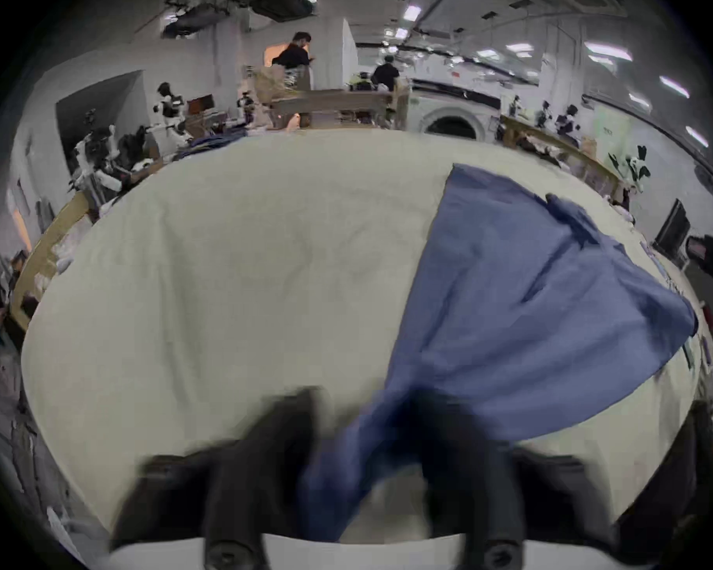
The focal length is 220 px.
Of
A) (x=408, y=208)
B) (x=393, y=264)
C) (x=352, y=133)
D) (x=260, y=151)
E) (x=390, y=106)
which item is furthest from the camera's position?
(x=390, y=106)

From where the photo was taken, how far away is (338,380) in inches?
4.73

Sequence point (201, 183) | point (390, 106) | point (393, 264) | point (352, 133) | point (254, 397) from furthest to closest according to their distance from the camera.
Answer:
point (390, 106), point (352, 133), point (201, 183), point (393, 264), point (254, 397)

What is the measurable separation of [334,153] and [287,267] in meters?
0.362

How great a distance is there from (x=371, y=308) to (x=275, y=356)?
7.2 cm

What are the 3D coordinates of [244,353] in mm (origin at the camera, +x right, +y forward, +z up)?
(-73, 128, -44)

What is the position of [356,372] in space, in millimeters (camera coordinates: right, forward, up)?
(0, 124, -51)

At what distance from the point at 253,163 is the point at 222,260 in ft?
1.103

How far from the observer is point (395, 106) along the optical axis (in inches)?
42.39

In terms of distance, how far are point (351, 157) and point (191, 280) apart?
0.372 meters

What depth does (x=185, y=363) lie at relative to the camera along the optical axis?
0.393ft

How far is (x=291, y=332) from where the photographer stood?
0.140 metres

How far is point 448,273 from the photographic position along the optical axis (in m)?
0.187

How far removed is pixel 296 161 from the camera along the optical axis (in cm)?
38.7

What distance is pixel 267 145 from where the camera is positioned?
0.534m

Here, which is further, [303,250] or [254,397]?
[303,250]

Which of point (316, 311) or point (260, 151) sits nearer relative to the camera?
point (316, 311)

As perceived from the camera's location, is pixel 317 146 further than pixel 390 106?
No

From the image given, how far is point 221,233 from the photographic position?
219mm

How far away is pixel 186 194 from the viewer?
31.7cm

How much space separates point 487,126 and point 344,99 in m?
0.879

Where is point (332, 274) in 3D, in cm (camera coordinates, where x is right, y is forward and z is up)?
(-1.9, 17.5, 0.9)

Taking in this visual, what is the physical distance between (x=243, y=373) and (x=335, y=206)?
0.668 ft
